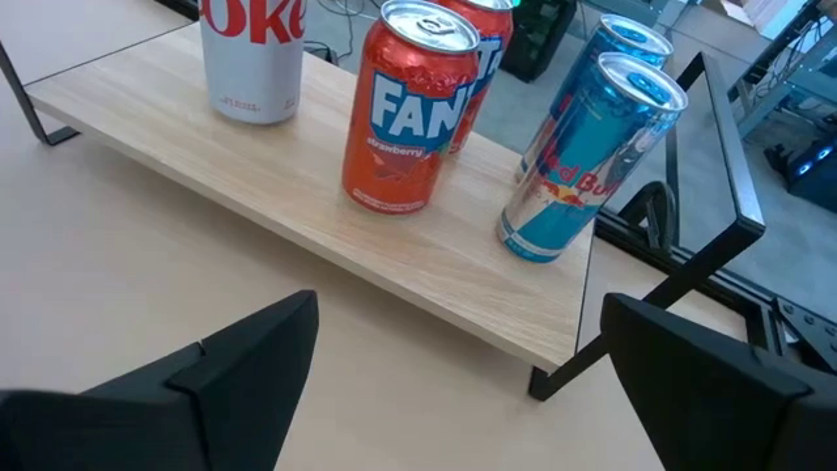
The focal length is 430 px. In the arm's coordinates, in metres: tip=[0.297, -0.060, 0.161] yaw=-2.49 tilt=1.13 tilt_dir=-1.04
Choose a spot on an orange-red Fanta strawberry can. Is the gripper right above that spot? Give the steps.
Orange-red Fanta strawberry can: at (402, 111)
Where the gripper would land: below the image
Error right in the image ≈ -0.017 m
Error up in the image ≈ 0.139 m
Image right, in the arm's axes = (cos(yaw), sin(yaw)) = (cos(-2.49), sin(-2.49)) = (-0.795, -0.606)
Image up, in the arm's axes = (-sin(yaw), cos(yaw)) = (0.606, -0.795)
Move = error right × image right + error up × image up = -0.017 × (-0.795, -0.606) + 0.139 × (0.606, -0.795) = (0.098, -0.100) m
Goal = tip + move = (0.297, -0.060) + (0.098, -0.100) = (0.395, -0.160) m
Length of the move = √(0.098² + (-0.100)²) = 0.140 m
Lined up (within 0.02 m)? 0.140 ≥ 0.02, so no
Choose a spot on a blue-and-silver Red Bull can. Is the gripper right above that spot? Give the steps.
Blue-and-silver Red Bull can: at (585, 156)
Where the gripper would land: below the image
Error right in the image ≈ 0.089 m
Error up in the image ≈ 0.136 m
Image right, in the arm's axes = (cos(yaw), sin(yaw)) = (cos(-2.49), sin(-2.49)) = (-0.795, -0.606)
Image up, in the arm's axes = (-sin(yaw), cos(yaw)) = (0.606, -0.795)
Move = error right × image right + error up × image up = 0.089 × (-0.795, -0.606) + 0.136 × (0.606, -0.795) = (0.012, -0.162) m
Goal = tip + move = (0.297, -0.060) + (0.012, -0.162) = (0.309, -0.222) m
Length of the move = √(0.012² + (-0.162)²) = 0.162 m
Lined up (within 0.02 m)? 0.162 ≥ 0.02, so no
